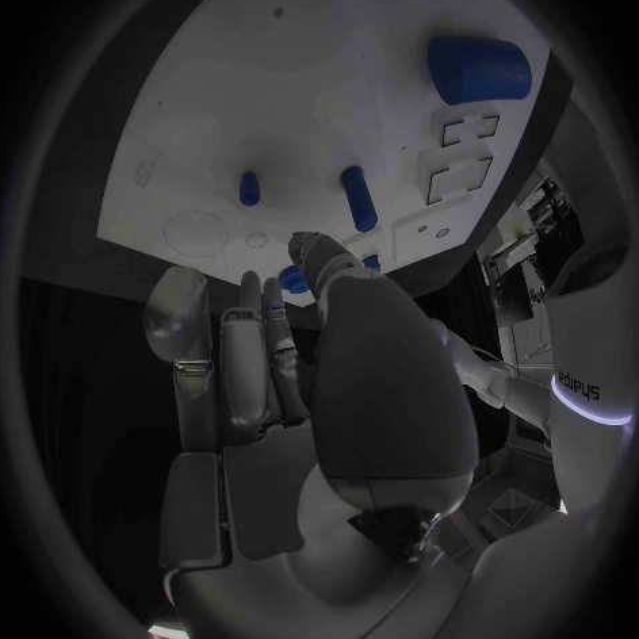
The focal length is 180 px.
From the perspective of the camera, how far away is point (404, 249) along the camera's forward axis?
26.6 centimetres

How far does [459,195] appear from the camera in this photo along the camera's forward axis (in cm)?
16.5

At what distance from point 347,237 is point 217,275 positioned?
0.550ft

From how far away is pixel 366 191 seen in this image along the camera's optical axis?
0.11 metres

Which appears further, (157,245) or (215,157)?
(157,245)

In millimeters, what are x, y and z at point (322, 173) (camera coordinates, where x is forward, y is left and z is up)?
(111, -3, 81)

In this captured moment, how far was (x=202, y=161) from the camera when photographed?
76 millimetres

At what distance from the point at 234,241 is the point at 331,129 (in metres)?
0.13

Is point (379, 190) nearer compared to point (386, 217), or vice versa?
point (379, 190)

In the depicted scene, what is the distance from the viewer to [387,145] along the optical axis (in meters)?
0.11

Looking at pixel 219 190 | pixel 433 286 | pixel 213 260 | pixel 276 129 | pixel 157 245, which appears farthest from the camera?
pixel 433 286

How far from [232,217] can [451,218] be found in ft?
0.88

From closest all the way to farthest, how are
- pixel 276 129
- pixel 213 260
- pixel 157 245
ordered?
pixel 276 129, pixel 157 245, pixel 213 260

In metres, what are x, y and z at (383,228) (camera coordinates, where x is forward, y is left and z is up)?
(0.207, -0.080, 0.090)

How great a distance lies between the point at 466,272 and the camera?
47.76 inches

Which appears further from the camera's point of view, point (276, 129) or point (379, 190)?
point (379, 190)

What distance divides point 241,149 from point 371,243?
0.19 metres

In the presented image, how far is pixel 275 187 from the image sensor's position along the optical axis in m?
0.11

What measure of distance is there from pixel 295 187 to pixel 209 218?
0.08 metres

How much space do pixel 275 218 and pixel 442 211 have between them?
0.650ft

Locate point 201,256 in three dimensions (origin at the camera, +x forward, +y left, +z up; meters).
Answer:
(0.167, 0.127, 0.054)

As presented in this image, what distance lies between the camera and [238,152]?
80 millimetres

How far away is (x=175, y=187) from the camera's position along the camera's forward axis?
0.09 m
